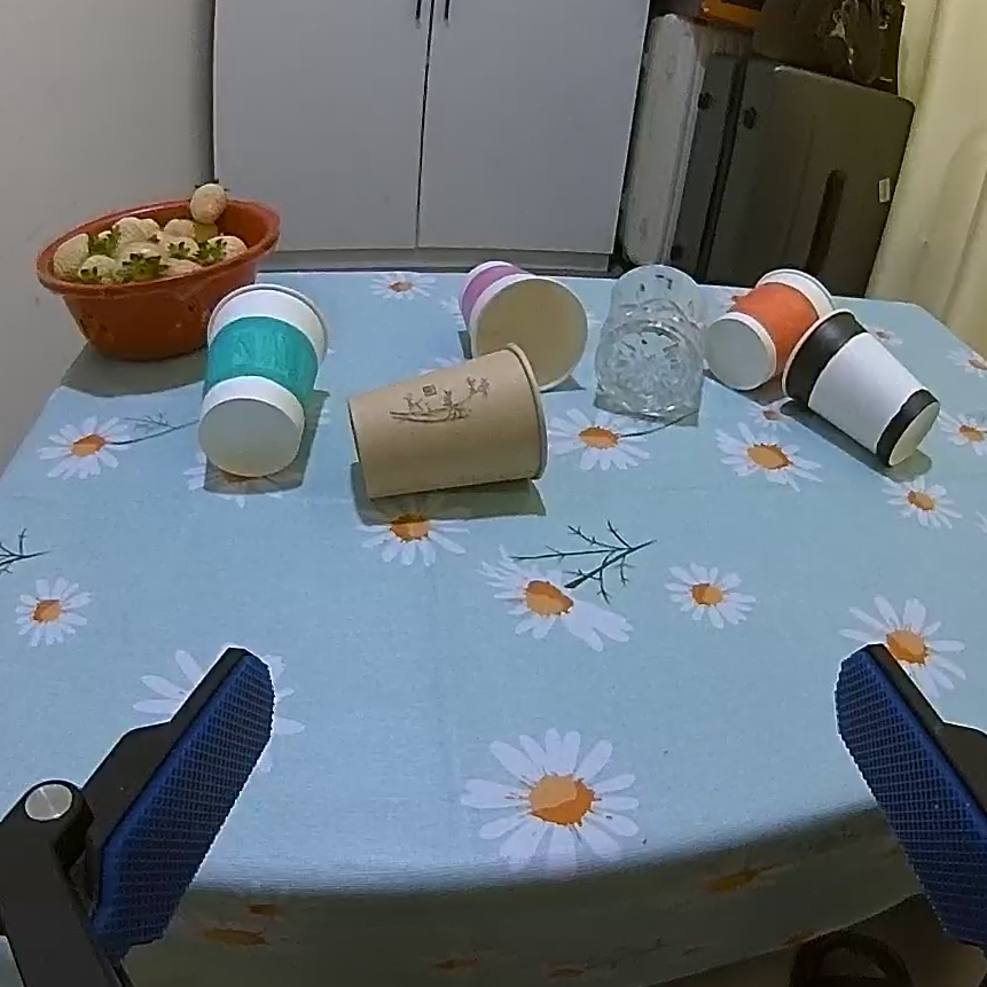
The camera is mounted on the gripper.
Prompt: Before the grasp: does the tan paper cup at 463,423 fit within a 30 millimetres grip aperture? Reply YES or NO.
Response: NO.

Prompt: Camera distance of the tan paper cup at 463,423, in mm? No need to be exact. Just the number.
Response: 329

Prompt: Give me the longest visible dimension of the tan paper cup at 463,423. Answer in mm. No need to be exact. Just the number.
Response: 90

